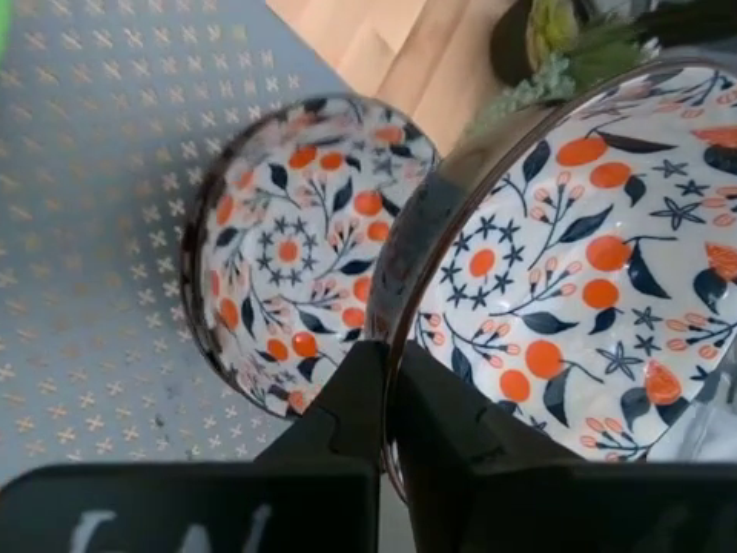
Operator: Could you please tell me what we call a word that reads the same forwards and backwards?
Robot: A palindrome
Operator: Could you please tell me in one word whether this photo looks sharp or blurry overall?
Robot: Blurry
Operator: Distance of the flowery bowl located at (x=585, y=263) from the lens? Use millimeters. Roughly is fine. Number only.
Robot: 161
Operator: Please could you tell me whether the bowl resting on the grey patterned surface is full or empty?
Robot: The bowl on the grey patterned surface is empty.
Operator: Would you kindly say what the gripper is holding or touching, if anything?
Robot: The gripper is holding the rim of a bowl with an orange and dark blue floral pattern.
